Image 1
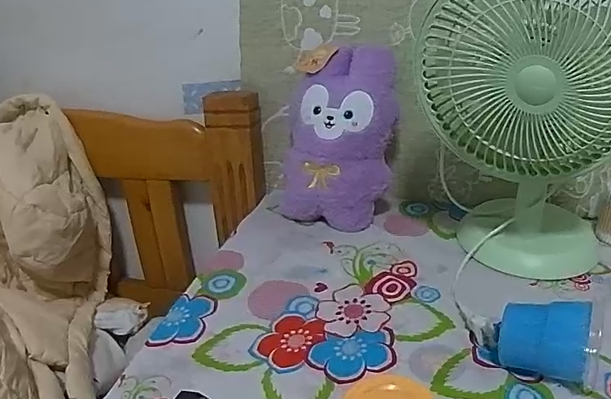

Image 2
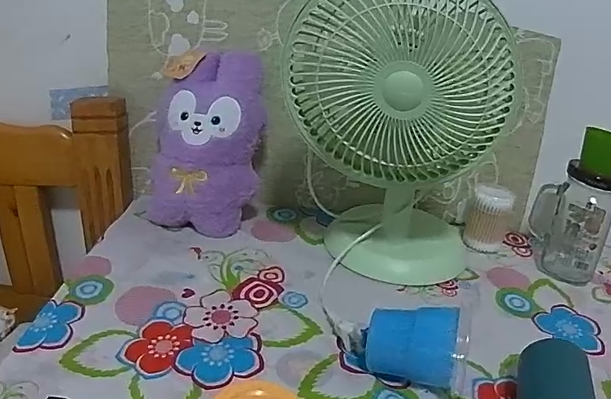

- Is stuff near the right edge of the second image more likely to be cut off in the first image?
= yes
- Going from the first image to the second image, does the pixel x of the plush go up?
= no
